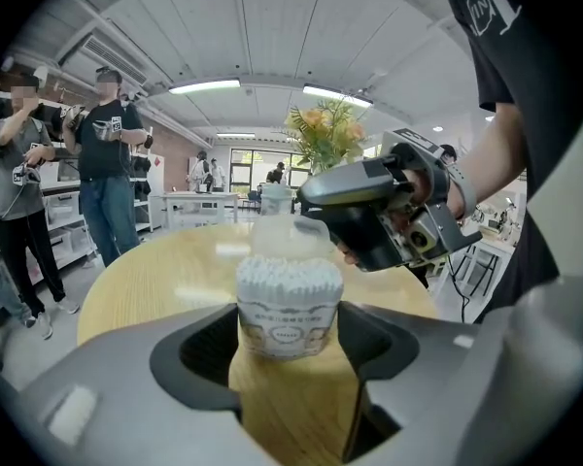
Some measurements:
camera-nearest of the spot at pixel (188, 280) and the spot at pixel (249, 165) = The spot at pixel (188, 280)
camera-to-spot at pixel (342, 131) distance = 0.7 ft
camera-to-spot at pixel (253, 207) distance = 18.7 ft
